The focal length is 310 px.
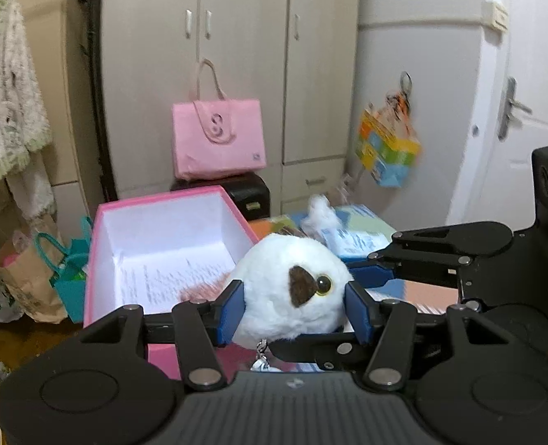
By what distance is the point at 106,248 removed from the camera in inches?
16.28

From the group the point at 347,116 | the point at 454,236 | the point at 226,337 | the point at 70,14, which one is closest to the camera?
the point at 226,337

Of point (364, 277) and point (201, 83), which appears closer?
point (364, 277)

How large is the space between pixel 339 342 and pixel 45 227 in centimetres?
118.1

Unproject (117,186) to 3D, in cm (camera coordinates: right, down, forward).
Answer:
(-59.3, -13.1, 104.8)

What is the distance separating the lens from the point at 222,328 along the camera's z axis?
0.108 metres

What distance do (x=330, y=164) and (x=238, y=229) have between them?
108.8 centimetres

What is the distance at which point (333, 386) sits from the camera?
5.6 centimetres

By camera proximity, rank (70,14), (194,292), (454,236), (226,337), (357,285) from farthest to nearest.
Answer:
(70,14) → (194,292) → (454,236) → (357,285) → (226,337)

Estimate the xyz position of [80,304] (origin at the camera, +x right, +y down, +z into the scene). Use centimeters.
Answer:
(-66.2, 27.9, 86.7)

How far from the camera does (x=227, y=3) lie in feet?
2.899

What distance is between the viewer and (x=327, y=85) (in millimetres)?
1215

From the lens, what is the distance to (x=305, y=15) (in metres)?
1.015

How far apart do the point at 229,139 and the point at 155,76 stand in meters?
0.354

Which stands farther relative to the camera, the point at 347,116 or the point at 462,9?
the point at 347,116

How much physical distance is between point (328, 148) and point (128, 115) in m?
0.879

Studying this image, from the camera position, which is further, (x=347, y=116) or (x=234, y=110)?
(x=347, y=116)

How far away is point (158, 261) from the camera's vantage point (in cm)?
47.8

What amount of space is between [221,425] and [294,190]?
138.0 cm

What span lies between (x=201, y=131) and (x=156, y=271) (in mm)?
662

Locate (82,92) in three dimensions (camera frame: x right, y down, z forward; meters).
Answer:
(-0.806, -0.527, 1.011)

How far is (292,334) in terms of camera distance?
5.66 inches

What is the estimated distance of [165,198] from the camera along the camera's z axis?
1.497ft
